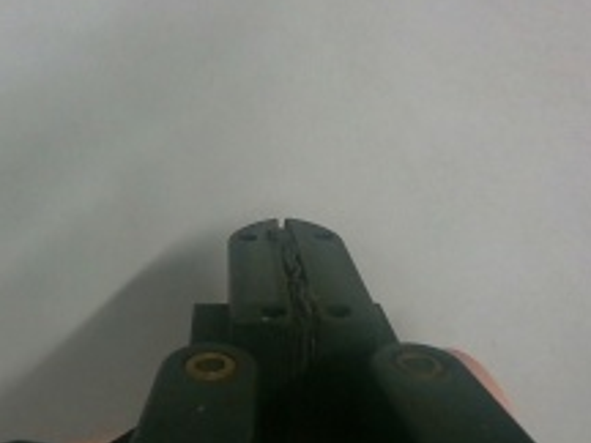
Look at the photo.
the surface at 458,99 z distance from camera (cm) = 14.3
the surface at 387,1 depth from viewpoint (cm) = 14.6
distance from camera to the surface at 146,34 (cm) = 12.8
the surface at 354,86 depth from viewpoint (cm) = 13.7
closer to camera (the surface at 244,222 vs the surface at 433,50) = surface at 244,222
the surface at 239,50 camera depth (cm) = 13.2
